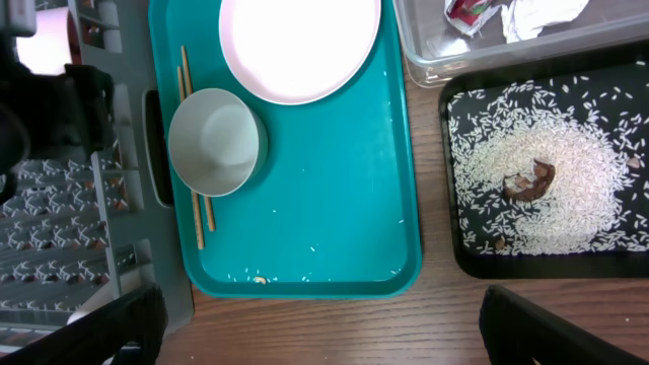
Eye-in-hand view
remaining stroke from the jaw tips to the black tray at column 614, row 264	17 cm
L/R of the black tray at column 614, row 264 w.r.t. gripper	right
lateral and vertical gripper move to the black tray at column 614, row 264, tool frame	right: 26 cm, then down: 12 cm
